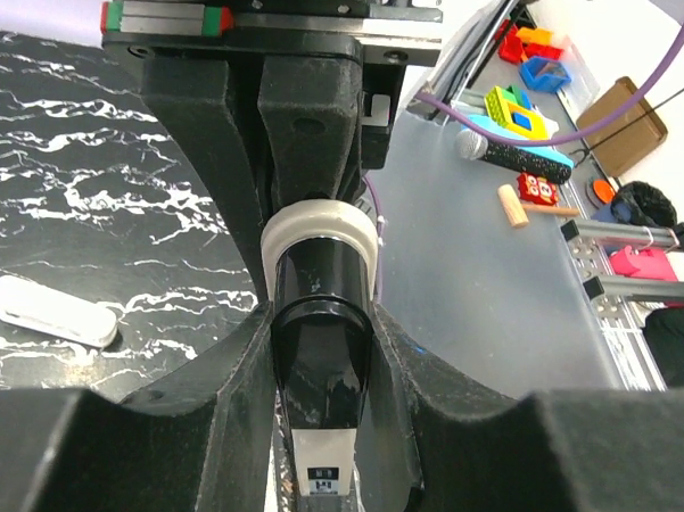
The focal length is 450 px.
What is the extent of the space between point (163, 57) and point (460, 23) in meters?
0.368

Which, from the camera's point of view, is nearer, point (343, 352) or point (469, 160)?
point (343, 352)

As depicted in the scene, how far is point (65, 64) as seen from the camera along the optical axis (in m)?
0.571

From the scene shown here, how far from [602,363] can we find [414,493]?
0.715 m

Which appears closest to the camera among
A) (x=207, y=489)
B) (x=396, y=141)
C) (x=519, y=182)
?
(x=207, y=489)

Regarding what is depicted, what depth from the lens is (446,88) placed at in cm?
75.3

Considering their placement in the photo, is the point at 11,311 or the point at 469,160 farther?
the point at 469,160

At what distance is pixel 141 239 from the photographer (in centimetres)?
49.4

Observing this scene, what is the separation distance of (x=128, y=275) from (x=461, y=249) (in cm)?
45.3

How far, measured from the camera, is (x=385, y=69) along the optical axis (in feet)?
0.453

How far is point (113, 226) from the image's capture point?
0.489m

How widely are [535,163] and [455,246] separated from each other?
0.256 metres

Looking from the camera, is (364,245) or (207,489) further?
(364,245)

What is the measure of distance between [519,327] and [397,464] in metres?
0.611

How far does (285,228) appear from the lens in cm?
13.2

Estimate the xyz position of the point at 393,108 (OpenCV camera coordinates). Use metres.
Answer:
(0.017, -0.050, 0.150)

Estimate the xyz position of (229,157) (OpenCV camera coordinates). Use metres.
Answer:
(-0.030, -0.026, 0.119)

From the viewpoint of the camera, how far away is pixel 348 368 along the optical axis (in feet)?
0.407

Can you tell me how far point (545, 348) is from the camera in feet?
2.089

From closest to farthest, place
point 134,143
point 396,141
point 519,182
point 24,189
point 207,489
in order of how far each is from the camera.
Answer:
point 207,489, point 24,189, point 134,143, point 396,141, point 519,182

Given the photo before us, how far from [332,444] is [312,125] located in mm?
94

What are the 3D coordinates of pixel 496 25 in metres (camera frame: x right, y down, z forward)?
(0.222, -0.331, 0.643)

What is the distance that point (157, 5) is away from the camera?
0.098 m
